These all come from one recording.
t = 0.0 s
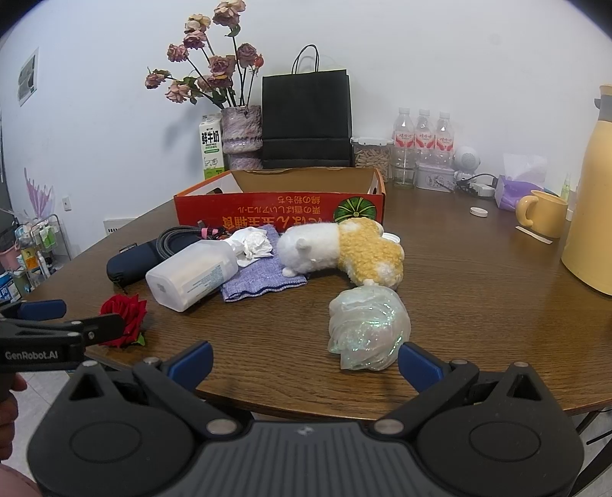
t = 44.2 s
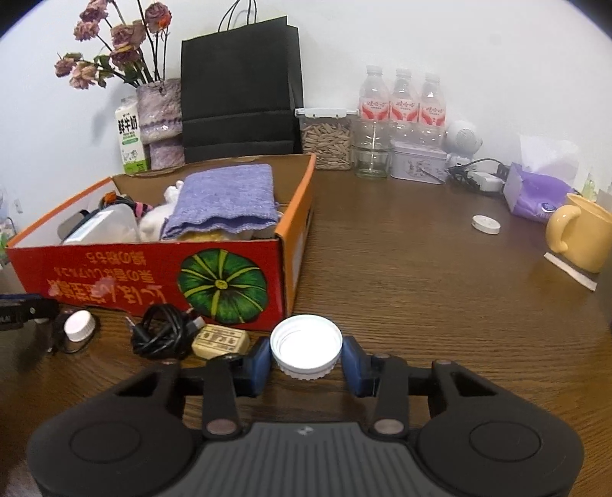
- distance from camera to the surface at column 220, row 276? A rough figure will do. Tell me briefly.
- It's 162 mm away.
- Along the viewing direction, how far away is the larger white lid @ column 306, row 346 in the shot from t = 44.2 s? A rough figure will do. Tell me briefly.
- I'd say 137 mm.
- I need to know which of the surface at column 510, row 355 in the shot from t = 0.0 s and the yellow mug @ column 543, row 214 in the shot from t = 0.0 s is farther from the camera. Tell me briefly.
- The yellow mug @ column 543, row 214 in the shot from t = 0.0 s is further away.
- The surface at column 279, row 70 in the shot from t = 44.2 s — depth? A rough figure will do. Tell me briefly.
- 432 mm or so.
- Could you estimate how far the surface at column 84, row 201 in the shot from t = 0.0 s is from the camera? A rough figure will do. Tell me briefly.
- About 1189 mm.
